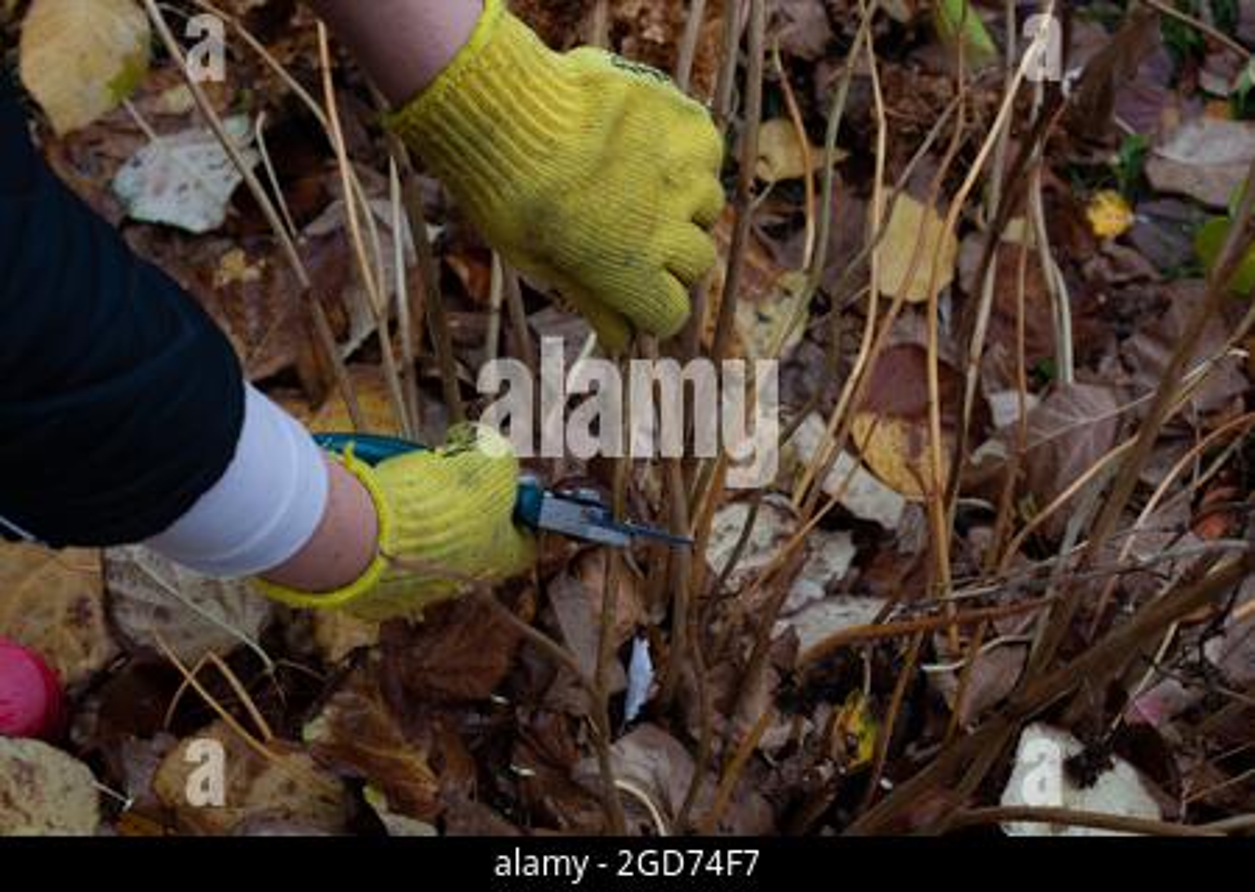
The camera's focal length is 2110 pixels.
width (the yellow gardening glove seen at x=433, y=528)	3.7 in
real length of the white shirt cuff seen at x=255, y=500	3.3 in
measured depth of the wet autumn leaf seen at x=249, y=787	44.5 in
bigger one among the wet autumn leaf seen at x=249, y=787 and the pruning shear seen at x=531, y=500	The pruning shear
